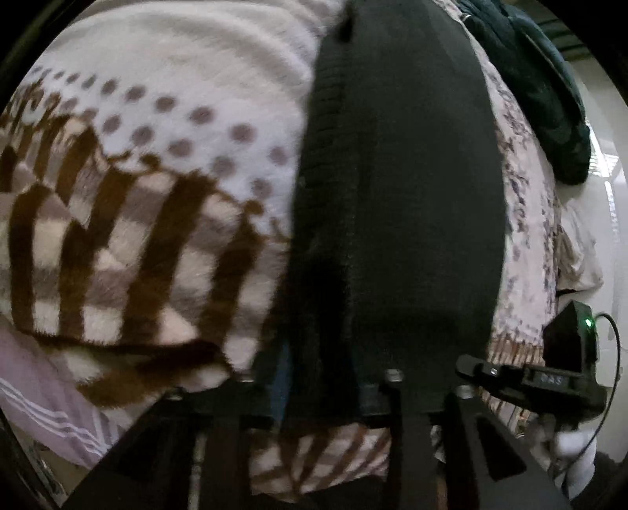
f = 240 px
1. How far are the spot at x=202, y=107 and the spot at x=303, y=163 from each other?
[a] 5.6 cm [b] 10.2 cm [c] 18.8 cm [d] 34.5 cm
[a] 5.6 cm
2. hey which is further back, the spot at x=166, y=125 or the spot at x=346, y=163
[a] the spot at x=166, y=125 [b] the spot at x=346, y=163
[b] the spot at x=346, y=163
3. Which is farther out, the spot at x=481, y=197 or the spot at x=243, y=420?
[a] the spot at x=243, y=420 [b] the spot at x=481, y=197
[b] the spot at x=481, y=197
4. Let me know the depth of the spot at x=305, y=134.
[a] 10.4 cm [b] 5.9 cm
[a] 10.4 cm
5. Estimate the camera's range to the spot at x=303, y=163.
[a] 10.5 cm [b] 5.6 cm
[a] 10.5 cm
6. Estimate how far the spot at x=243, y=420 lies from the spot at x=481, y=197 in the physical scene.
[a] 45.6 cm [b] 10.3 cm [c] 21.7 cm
[c] 21.7 cm
